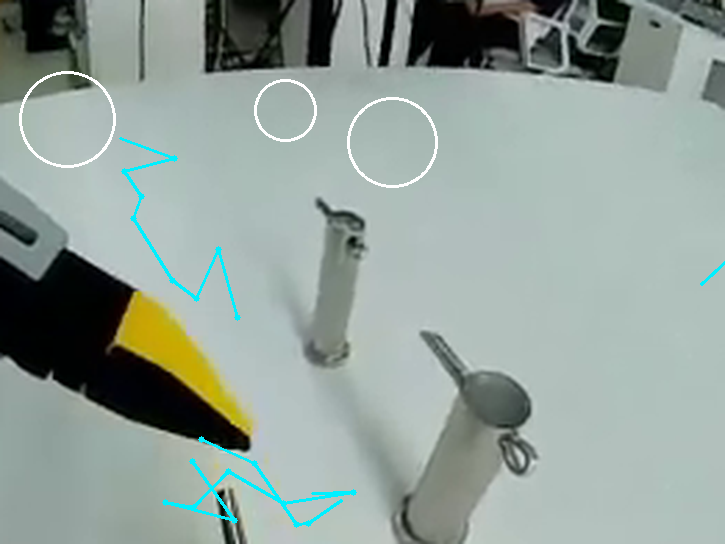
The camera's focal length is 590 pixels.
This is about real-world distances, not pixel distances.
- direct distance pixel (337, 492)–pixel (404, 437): 0.036 m
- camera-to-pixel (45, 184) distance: 0.312 m
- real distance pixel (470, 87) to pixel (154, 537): 0.528 m
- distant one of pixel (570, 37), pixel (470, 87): pixel (570, 37)
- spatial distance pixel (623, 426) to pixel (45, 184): 0.333 m
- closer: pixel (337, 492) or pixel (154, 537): pixel (154, 537)
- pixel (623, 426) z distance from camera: 0.232 m
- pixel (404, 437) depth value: 0.208 m
